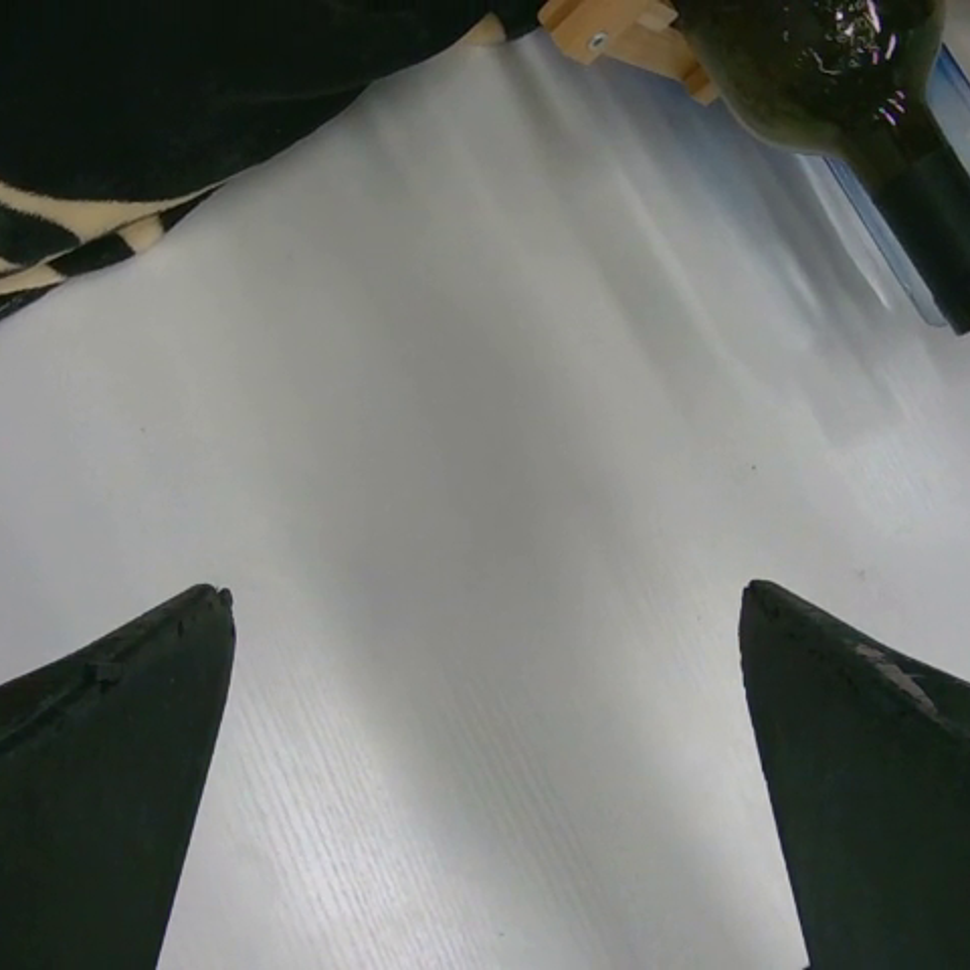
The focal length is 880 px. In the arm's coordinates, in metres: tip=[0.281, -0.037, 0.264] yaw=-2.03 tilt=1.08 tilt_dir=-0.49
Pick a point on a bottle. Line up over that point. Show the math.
Bottle: pixel (815, 61)
Going straight down, the gripper lands at: (460, 638)
Gap right in the picture ~ 0.113 m
Gap up in the picture ~ 0.176 m
Picture right, in the arm's axes = (cos(yaw), sin(yaw)) = (cos(-2.03), sin(-2.03)) = (-0.443, -0.896)
Picture up, in the arm's axes = (-sin(yaw), cos(yaw)) = (0.896, -0.443)
Move = gap right * picture right + gap up * picture up = 0.113 * (-0.443, -0.896) + 0.176 * (0.896, -0.443) = (0.108, -0.179) m
New position = tip + move = (0.281, -0.037) + (0.108, -0.179) = (0.389, -0.216) m
Length of the move = sqrt(0.108**2 + (-0.179)**2) = 0.209 m
Lined up before the move (within 0.02 m)? 0.209 >= 0.02, so no
